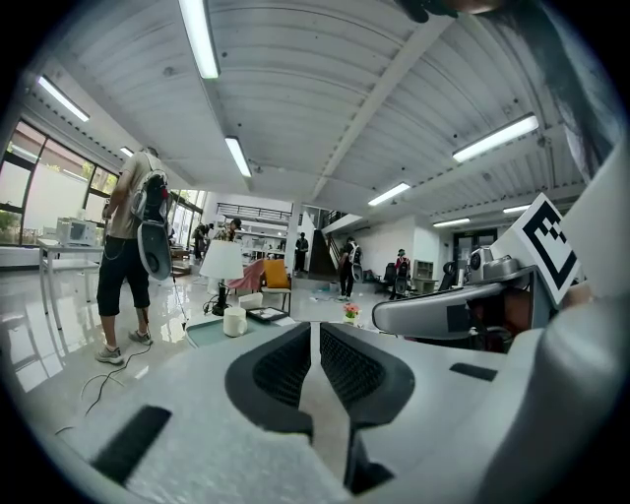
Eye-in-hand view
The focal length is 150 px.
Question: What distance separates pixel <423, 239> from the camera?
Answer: 420.4 cm, roughly.

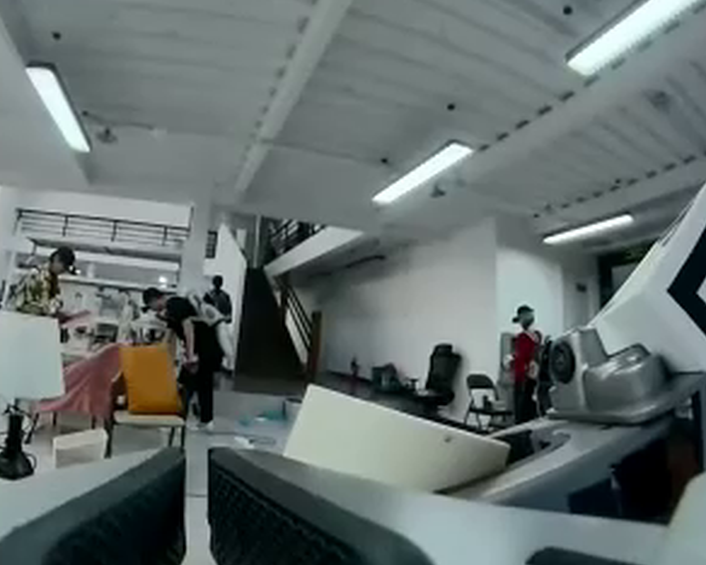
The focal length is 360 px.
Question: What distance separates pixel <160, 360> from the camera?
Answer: 208.5 cm, roughly.

